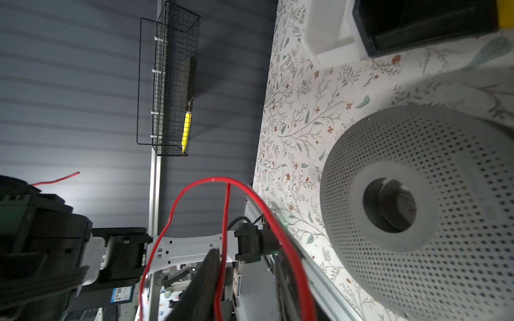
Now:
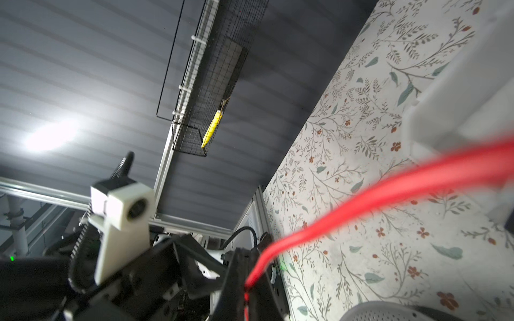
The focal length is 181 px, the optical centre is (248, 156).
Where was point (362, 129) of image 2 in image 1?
[296, 82]
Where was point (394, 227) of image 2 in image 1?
[335, 119]
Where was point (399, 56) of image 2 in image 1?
[298, 28]
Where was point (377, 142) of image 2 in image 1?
[307, 81]
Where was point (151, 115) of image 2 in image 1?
[133, 147]
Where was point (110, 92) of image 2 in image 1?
[92, 138]
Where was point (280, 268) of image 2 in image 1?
[284, 227]
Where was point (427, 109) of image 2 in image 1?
[311, 30]
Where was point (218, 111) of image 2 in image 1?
[187, 112]
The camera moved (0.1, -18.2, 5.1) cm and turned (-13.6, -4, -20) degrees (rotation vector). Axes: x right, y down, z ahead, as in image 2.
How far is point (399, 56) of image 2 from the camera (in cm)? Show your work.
Same point in image 1: (298, 28)
Lens distortion: small, but non-square pixels can throw off triangulation
Depth by eye: about 34.9 cm
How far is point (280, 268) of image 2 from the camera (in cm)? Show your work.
Same point in image 1: (284, 227)
Lens distortion: small, but non-square pixels can throw off triangulation
Depth by eye: about 47.6 cm
